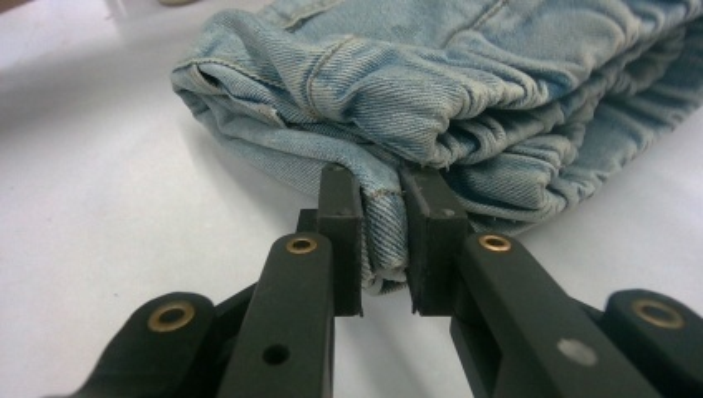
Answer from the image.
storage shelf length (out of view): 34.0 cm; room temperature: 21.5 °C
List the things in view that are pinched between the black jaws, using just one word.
Clothing
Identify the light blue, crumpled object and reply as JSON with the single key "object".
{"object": "denim garment"}
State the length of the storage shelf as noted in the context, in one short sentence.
The storage shelf is 34.0 cm long.
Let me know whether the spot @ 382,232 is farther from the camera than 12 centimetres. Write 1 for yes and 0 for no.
0
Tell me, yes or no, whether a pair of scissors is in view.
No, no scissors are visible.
